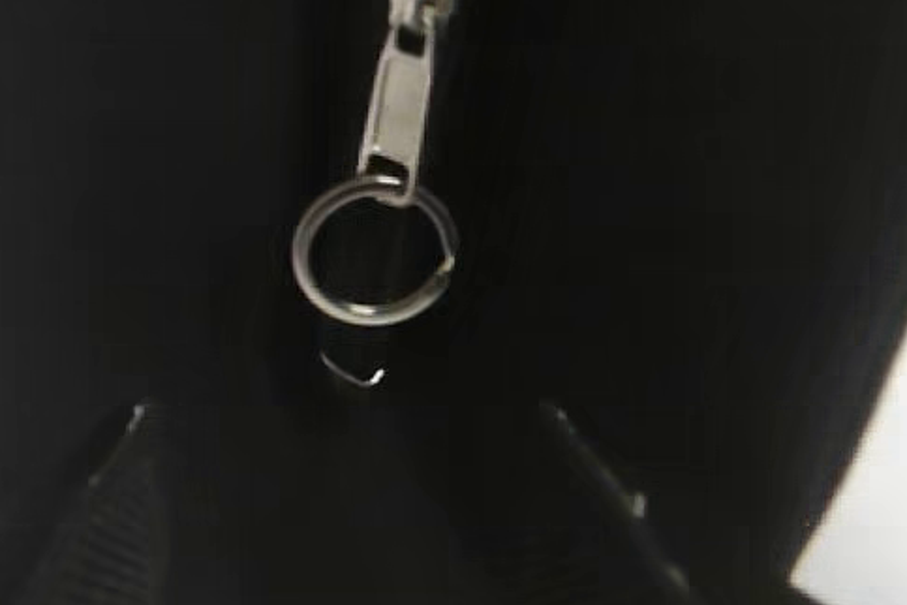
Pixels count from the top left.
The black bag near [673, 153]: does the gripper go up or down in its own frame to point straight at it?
up
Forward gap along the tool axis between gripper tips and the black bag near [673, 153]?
1.3 cm
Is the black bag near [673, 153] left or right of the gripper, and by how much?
4.0 cm to the right
